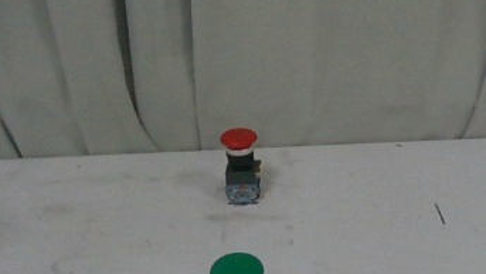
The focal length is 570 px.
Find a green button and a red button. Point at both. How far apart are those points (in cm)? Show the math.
Green button: pixel (238, 273), depth: about 39.6 cm
Red button: pixel (241, 138), depth: about 58.3 cm
Difference in the image plane: about 11.0 cm
Depth difference = 58.3 - 39.6 = 18.7 cm
Total distance = sqrt(difference in the image plane^2 + depth difference^2) = sqrt(11.0^2 + 18.7^2) = 21.7 cm
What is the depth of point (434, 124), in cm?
70.9
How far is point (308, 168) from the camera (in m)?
0.673
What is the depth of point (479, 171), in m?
0.660
